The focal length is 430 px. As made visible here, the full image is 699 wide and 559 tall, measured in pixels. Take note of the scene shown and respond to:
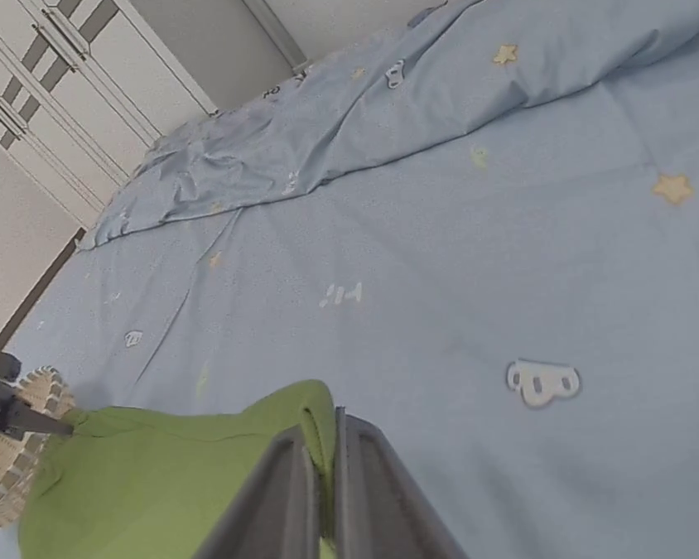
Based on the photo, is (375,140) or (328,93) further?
(328,93)

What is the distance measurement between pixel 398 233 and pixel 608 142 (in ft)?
0.783

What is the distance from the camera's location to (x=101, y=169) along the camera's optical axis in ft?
5.731

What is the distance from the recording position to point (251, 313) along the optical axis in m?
0.524

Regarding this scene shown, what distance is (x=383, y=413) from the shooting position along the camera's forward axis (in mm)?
344

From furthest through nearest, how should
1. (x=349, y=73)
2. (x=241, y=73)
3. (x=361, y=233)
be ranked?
(x=241, y=73), (x=349, y=73), (x=361, y=233)

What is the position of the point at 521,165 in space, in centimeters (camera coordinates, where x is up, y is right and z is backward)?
(11.6, 18.4, -43.1)

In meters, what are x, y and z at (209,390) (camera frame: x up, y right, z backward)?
(-0.129, -0.156, -0.472)

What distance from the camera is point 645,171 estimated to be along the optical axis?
334 mm

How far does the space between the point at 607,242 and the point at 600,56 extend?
0.248 metres

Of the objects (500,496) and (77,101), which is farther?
(77,101)

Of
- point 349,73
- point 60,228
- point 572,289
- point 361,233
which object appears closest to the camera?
point 572,289

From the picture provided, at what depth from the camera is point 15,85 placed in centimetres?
142.6

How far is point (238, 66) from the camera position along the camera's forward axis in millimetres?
1380

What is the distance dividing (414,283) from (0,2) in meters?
1.817

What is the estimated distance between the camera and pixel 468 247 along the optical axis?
40.5 centimetres

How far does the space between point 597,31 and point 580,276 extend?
308 mm

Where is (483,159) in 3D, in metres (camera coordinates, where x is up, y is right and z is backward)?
(0.134, 0.156, -0.472)

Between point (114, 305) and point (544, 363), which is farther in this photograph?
point (114, 305)

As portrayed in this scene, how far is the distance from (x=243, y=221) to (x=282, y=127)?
0.626ft

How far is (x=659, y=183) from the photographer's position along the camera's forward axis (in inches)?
12.55

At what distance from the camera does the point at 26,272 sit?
2400mm

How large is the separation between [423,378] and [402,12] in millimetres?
1424
